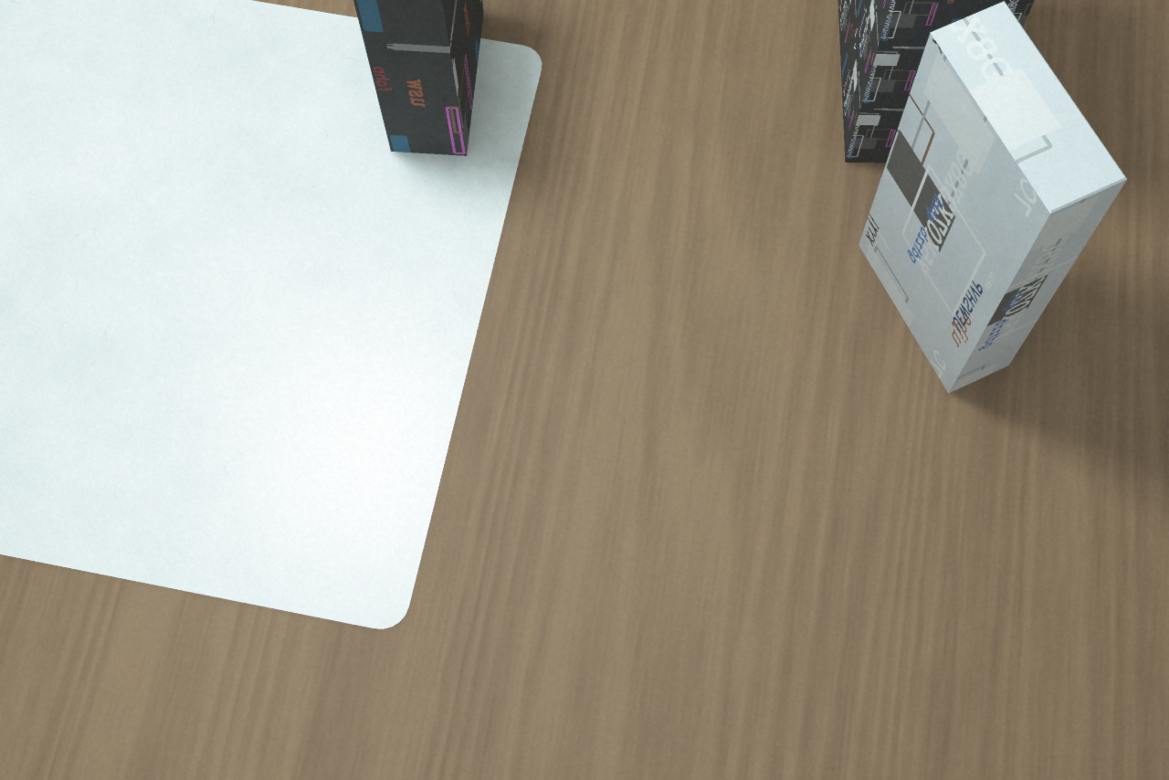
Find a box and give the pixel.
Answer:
(984, 195)

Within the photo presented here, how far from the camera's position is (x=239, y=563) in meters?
0.739

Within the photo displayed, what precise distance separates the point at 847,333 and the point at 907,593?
0.134 meters

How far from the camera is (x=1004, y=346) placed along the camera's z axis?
73.5 cm

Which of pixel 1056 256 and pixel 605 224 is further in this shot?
pixel 605 224

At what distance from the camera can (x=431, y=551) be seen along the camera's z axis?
0.741m

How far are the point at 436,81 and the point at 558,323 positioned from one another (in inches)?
5.25

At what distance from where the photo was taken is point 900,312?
2.562 ft

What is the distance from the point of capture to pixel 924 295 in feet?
2.436

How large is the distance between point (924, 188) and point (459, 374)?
0.795 feet

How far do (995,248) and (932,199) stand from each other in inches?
1.91

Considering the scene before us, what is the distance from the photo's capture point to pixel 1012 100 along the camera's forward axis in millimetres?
610

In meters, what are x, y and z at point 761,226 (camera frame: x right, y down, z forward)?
(0.091, -0.085, 0.802)

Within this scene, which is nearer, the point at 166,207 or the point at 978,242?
the point at 978,242

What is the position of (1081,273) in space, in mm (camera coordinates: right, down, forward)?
(253, -59, 791)

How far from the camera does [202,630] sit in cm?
72.8

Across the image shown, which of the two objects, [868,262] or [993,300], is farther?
[868,262]

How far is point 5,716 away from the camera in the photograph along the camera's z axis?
71.4 centimetres
